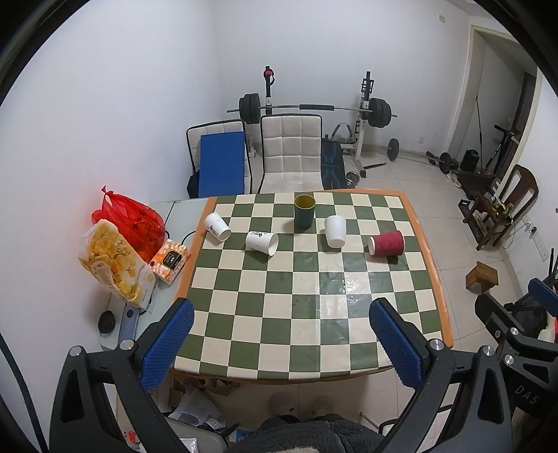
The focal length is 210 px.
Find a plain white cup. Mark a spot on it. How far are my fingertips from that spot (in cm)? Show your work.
Where the fingertips would meet: at (279, 292), depth ≈ 13.1 cm
Plain white cup: at (336, 224), depth ≈ 66.7 cm
Ahead = object depth - fingertip depth = 66.7 - 13.1 = 53.6 cm
Right of the fingertips ≈ 17.9 cm
Down from the fingertips ≈ -7.3 cm
Total distance = √(ahead² + right² + down²) = √(53.6² + 17.9² + (-7.3)²) = 57.0 cm
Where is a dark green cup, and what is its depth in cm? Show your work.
Pixel: (305, 203)
Edges: (304, 229), (305, 194)
Span in pixels = √((305 - 304)² + (229 - 194)²) = 35 px
Real span ≈ 12.0 cm
Depth = focal length × real span / span in pixels = 210 × 12.0 / 35 = 72.0 cm
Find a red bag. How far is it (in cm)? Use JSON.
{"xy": [142, 227], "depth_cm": 63.0}
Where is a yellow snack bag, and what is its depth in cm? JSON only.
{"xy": [111, 260], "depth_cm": 42.6}
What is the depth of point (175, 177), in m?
1.151
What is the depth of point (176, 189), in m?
1.167
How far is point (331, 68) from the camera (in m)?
1.680
